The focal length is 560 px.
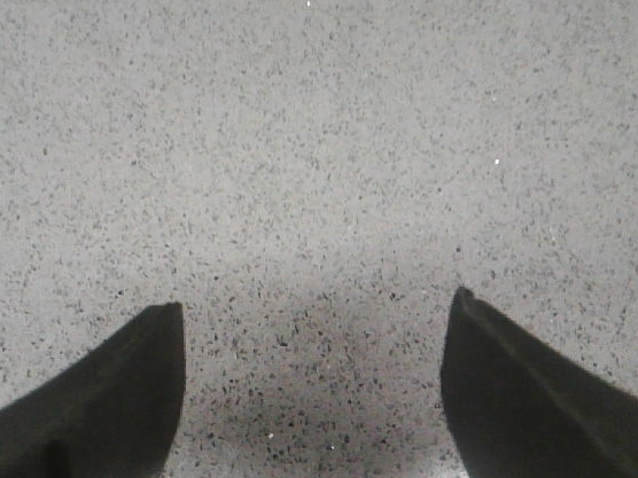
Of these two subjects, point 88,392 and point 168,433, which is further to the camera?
point 168,433

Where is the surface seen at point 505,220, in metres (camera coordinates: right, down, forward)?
(0.094, -0.009, 0.285)

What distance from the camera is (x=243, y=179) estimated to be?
29.4cm

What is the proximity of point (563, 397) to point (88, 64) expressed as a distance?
1.032 feet

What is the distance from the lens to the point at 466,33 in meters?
0.322

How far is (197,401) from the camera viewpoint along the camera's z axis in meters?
0.258

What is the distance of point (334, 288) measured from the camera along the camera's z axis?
0.275 metres

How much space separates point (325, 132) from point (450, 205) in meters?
0.077

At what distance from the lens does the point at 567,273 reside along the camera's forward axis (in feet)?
0.908

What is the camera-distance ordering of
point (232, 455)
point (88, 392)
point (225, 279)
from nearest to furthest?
point (88, 392)
point (232, 455)
point (225, 279)

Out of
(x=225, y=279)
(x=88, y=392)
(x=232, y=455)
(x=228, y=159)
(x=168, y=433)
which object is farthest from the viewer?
(x=228, y=159)

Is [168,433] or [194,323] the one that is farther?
[194,323]

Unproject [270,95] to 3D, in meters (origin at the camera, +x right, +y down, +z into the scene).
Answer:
(-0.027, -0.080, 0.310)

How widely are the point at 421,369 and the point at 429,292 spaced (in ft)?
0.119

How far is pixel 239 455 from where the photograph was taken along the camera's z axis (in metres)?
0.252

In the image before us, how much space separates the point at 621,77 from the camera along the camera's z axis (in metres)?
0.312

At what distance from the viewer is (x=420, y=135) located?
30.1cm

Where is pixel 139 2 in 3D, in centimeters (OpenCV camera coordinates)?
(-10.8, -14.2, 33.2)

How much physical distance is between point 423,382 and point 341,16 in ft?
0.689

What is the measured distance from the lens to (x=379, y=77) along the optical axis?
12.32 inches

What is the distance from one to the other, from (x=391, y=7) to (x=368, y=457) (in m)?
0.245

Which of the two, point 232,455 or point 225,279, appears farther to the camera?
point 225,279

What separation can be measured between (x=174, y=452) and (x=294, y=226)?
116 millimetres
